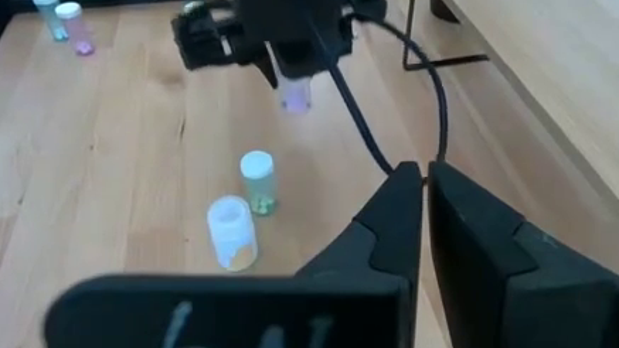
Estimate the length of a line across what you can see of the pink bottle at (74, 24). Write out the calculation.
True size ~ 6.6 cm
Edge pixels: (66, 3), (85, 54)
Size in the image = sqrt((85 - 66)**2 + (54 - 3)**2) = 54 px
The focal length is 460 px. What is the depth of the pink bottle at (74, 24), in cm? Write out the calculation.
Distance from the camera = focal length * true size / size in the image = 460 * 6.6 / 54 = 56.2 cm
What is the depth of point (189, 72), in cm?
57.2
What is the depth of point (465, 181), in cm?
9.6
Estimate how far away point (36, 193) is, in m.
0.422
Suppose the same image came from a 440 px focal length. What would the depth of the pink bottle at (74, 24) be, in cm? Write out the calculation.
Distance from the camera = focal length * true size / size in the image = 440 * 6.6 / 54 = 53.8 cm
